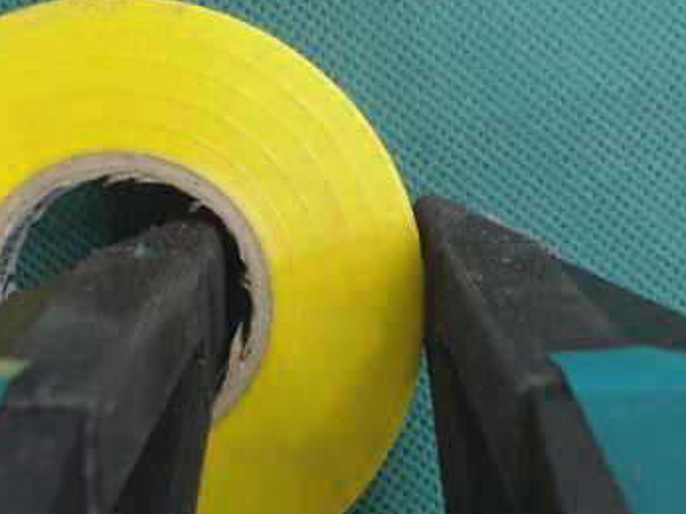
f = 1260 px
The yellow tape at [147, 84] lies at a distance from the point at [380, 283] of about 3.2 centimetres.
Between the point at [514, 48] and the point at [380, 283], the greater distance from the camera belongs to the point at [514, 48].
The vector from the point at [275, 376] to the point at [28, 139] has a length of 3.6 centimetres.
The camera is separated from the yellow tape at [147, 84] by 13.0 centimetres.
Out of the point at [48, 257] and the point at [443, 60], the one further from the camera is the point at [443, 60].
Looking through the camera, the point at [28, 139] is about 12.9 centimetres away.
Along the camera's viewing axis, the point at [287, 420] is 13.3 centimetres out.
The depth of the point at [275, 376] is 13.2 centimetres.
